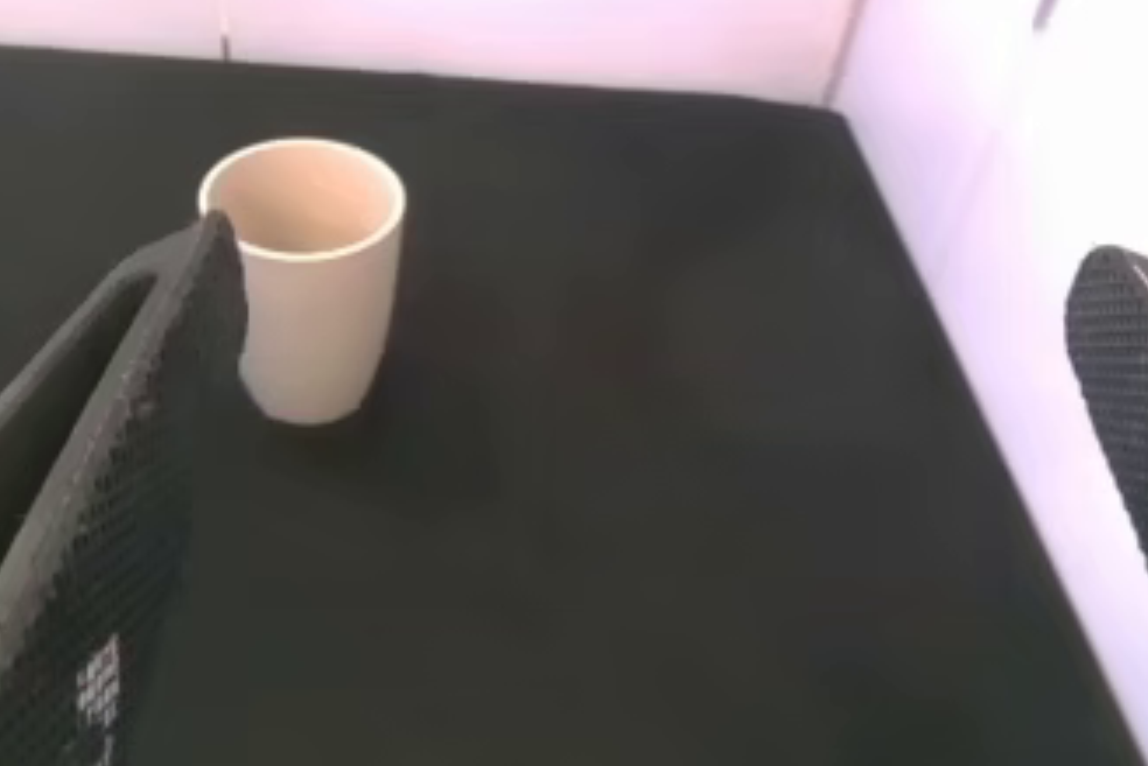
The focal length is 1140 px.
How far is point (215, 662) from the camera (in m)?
0.39
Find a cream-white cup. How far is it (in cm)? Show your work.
Pixel: (309, 194)
Endpoints: (286, 140), (355, 407)
Apparent size = √((355 − 286)² + (407 − 140)²) = 276 px
Physical size ≈ 11.5 cm
Depth = focal length × physical size / apparent size = 1140 × 11.5 / 276 = 47.5 cm
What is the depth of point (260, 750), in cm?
37.1
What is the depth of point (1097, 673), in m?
0.44
